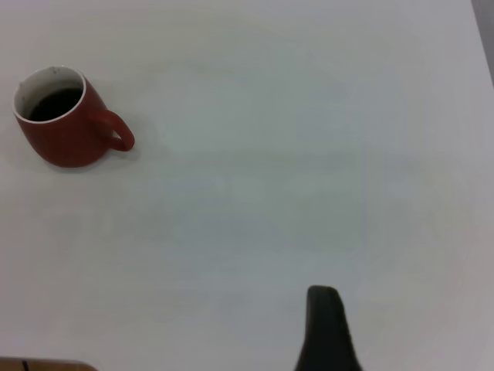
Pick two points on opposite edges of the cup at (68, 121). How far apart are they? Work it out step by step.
Real size ~ 9.8 cm
Edges: (35, 151), (99, 95)
Size in pixels = sqrt((99 - 35)**2 + (151 - 95)**2) = 85 px
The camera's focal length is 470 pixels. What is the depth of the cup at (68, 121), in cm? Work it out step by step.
Depth = focal length * real size / size in pixels = 470 * 9.8 / 85 = 54.2 cm
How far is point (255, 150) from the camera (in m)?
0.579
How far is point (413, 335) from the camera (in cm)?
47.0
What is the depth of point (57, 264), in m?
0.512
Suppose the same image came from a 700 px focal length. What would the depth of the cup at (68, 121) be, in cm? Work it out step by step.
Depth = focal length * real size / size in pixels = 700 * 9.8 / 85 = 80.7 cm
